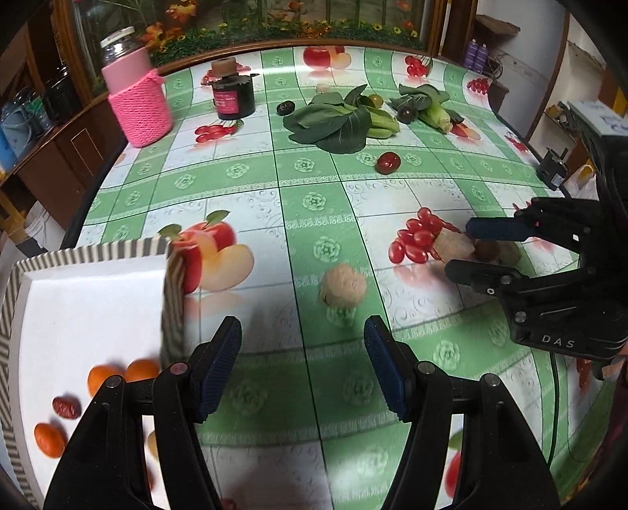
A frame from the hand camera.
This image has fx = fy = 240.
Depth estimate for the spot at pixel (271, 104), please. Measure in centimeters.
Around 31.4 cm.

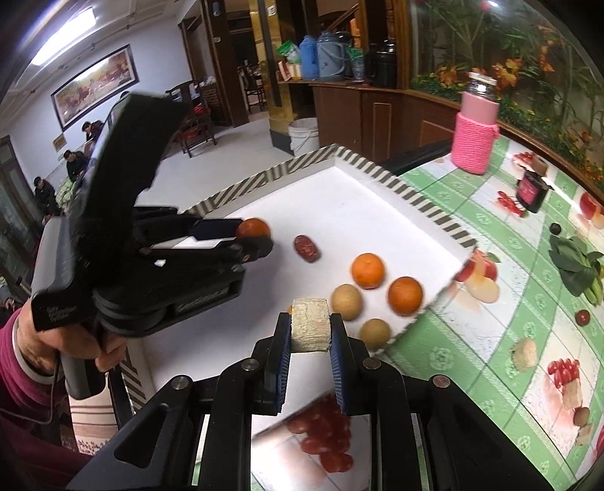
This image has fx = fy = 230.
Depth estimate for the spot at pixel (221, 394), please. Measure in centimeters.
Around 6.2 cm.

